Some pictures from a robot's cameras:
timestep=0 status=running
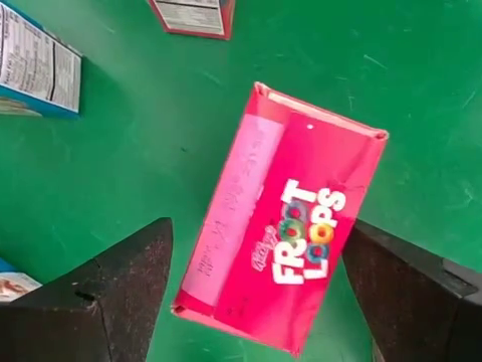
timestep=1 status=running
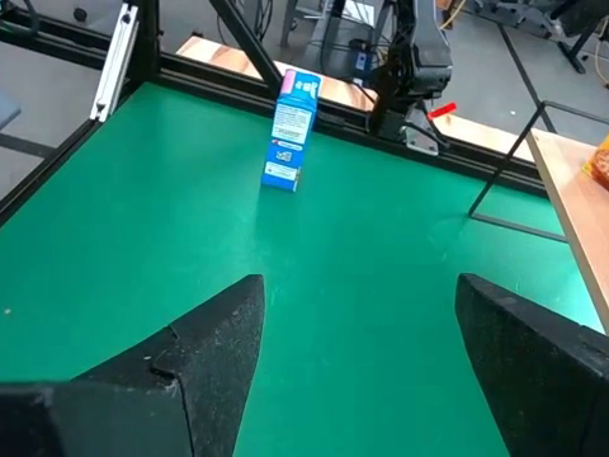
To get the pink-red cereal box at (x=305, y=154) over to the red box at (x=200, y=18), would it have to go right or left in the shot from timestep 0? left
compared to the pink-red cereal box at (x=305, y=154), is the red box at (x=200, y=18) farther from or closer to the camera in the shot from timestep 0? farther
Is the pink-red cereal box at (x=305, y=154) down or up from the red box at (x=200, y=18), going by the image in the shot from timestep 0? down
